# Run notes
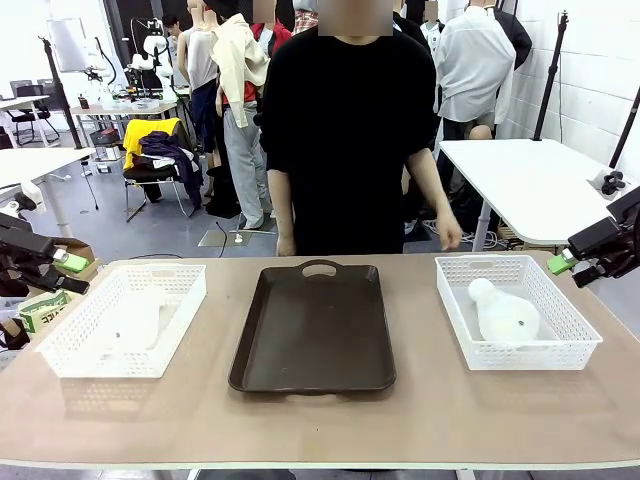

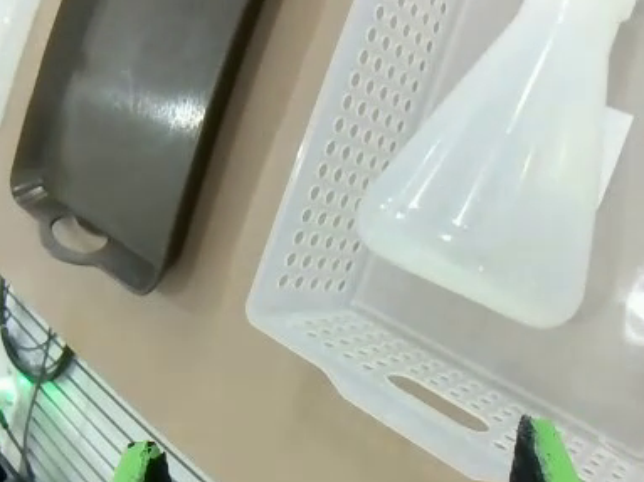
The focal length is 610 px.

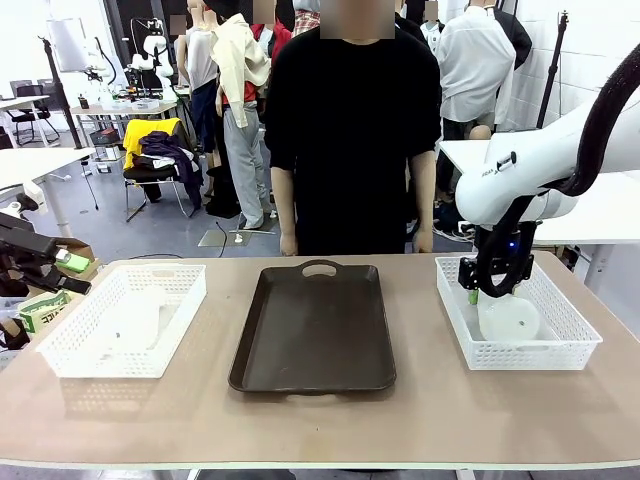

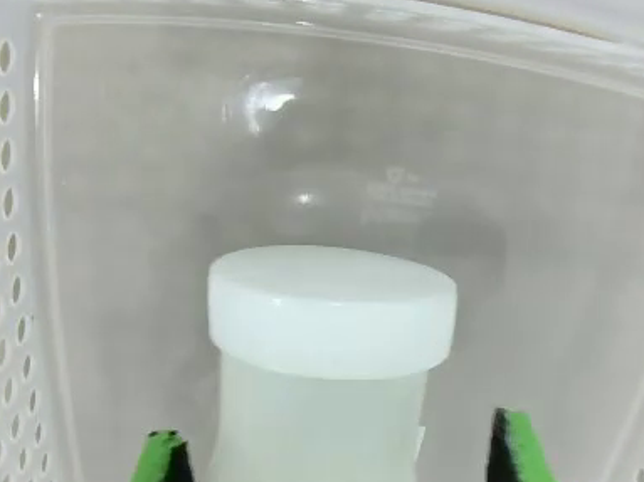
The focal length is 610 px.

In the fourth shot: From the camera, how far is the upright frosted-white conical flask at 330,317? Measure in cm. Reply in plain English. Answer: The distance between the lens and the upright frosted-white conical flask at 330,317 is 11.2 cm.
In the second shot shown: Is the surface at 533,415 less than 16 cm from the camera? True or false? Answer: false
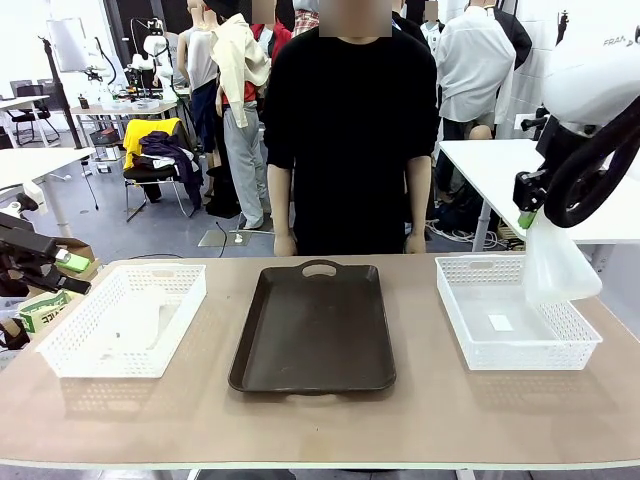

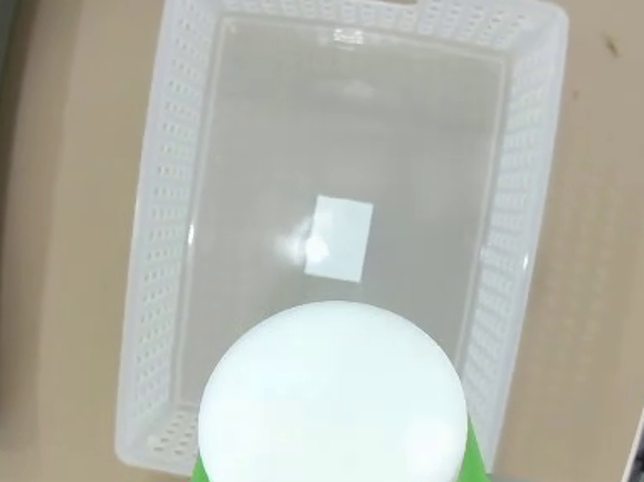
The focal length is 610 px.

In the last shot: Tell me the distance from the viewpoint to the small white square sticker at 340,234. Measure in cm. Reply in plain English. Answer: Looking through the camera, the small white square sticker at 340,234 is about 38.5 cm away.
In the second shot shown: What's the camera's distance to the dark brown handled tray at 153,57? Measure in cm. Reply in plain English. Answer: The dark brown handled tray at 153,57 has a depth from the camera of 49.0 cm.
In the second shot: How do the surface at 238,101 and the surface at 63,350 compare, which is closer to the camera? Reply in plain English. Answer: Measured from the camera, the closer of the surface at 238,101 and the surface at 63,350 is the surface at 238,101.
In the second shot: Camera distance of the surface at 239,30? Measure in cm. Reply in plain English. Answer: The camera sees the surface at 239,30 at a depth of 40.6 cm.
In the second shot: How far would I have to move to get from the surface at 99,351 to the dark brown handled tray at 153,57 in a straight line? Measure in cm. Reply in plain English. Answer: As the crow flies, the surface at 99,351 to the dark brown handled tray at 153,57 is 26.0 cm.
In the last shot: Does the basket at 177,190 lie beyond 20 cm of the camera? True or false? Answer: true
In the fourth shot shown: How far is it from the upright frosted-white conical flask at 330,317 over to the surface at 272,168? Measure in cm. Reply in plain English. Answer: Measured in 3D, the distance from the upright frosted-white conical flask at 330,317 to the surface at 272,168 is 5.0 cm.
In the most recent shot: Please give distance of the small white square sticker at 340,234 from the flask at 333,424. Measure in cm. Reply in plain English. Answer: A straight line from the small white square sticker at 340,234 to the flask at 333,424 would be 27.9 cm long.
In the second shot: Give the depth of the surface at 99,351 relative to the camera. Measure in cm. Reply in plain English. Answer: Looking through the camera, the surface at 99,351 is about 51.4 cm away.
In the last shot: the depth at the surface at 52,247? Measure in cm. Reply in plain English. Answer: The surface at 52,247 appears at a camera distance of 39.4 cm.
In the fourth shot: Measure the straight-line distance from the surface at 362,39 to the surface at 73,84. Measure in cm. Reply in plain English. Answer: A string stretched from the surface at 362,39 to the surface at 73,84 would measure 7.0 cm.
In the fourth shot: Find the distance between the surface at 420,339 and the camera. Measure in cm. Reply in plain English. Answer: The distance between the camera and the surface at 420,339 comes out to 11.8 cm.
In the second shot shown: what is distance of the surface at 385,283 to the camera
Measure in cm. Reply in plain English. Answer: The surface at 385,283 has a depth from the camera of 34.6 cm.
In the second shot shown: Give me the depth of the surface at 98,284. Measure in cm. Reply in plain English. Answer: From the lens, the surface at 98,284 is about 52.1 cm away.
